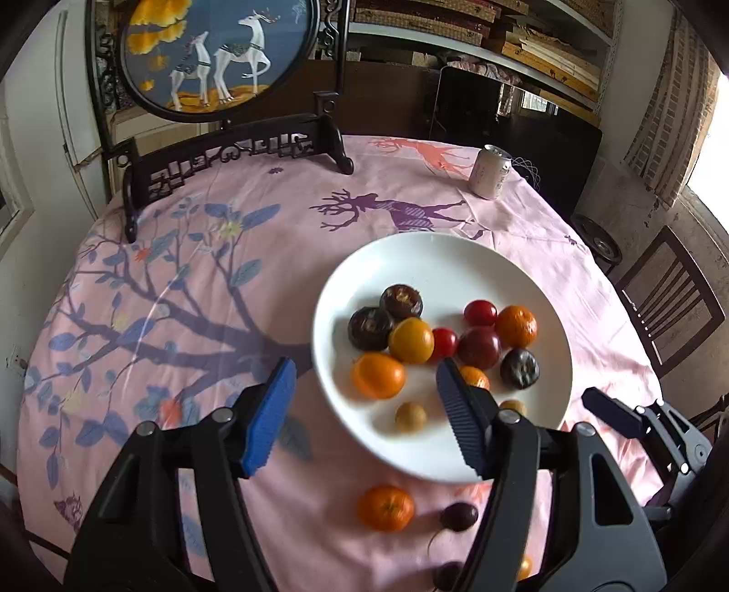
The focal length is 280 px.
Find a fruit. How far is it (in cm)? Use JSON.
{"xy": [378, 375], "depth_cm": 19.3}
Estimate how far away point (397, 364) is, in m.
0.201
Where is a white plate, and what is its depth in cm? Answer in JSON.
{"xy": [451, 272], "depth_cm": 30.5}
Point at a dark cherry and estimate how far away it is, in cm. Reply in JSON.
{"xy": [401, 301], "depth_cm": 24.9}
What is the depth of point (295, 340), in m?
0.240
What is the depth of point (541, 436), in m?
0.066
